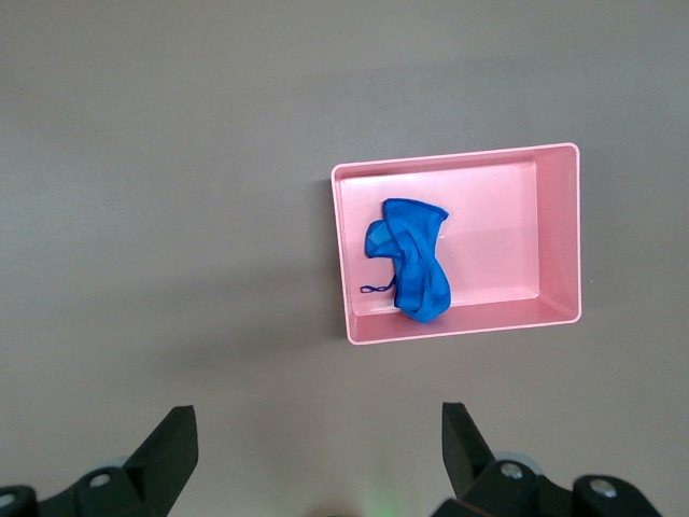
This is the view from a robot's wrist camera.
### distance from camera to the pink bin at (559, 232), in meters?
0.582 m

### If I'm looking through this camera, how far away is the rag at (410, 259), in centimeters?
61.2 cm

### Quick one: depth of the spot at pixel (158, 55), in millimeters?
592 mm

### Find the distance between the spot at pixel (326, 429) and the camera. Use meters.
0.689 m

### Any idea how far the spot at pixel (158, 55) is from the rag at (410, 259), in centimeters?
46.6 cm

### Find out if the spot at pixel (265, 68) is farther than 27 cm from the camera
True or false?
True

